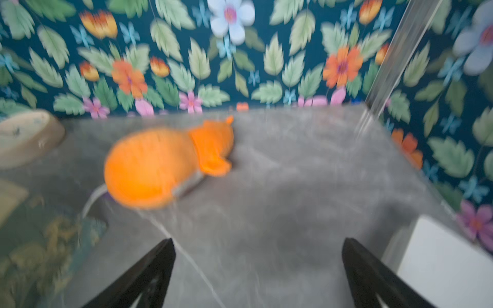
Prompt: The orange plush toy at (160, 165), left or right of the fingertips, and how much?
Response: Left by 0.108 meters.

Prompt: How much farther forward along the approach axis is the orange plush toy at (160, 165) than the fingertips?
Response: 0.108 meters.

